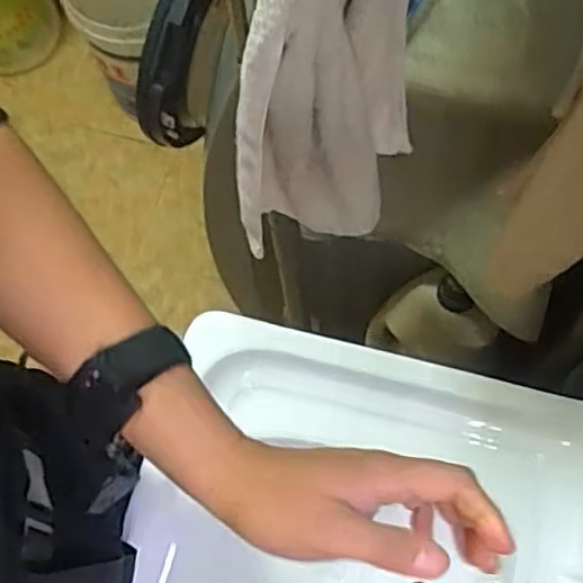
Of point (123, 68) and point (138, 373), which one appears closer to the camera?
point (138, 373)

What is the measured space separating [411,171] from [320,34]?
394 mm

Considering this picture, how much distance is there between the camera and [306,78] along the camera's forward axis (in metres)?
0.57

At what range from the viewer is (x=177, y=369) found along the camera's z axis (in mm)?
370

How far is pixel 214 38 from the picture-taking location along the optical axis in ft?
3.48

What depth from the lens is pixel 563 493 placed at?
2.030 feet

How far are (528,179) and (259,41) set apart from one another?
24.5 cm

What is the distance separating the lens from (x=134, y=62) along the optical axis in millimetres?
1559

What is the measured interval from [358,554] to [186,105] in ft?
3.30

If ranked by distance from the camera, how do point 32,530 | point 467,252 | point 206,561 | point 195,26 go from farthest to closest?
point 195,26
point 467,252
point 206,561
point 32,530

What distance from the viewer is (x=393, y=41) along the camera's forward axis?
22.32 inches

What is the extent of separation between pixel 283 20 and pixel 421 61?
328 mm

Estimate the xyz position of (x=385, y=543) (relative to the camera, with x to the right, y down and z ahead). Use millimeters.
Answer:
(44, 119, 324)

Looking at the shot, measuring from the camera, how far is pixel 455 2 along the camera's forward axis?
81.9 cm

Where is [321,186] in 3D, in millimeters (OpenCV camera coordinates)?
(31, -96, 698)

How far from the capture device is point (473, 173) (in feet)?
2.86

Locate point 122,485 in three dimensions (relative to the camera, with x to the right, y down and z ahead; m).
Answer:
(-0.091, 0.107, 0.390)

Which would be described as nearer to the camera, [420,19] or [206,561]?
[206,561]

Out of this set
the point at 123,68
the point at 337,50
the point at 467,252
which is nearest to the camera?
the point at 337,50

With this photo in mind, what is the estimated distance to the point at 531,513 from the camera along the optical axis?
619mm

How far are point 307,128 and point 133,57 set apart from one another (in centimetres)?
103.2

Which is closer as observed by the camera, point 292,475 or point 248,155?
point 292,475

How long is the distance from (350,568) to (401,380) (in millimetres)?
213
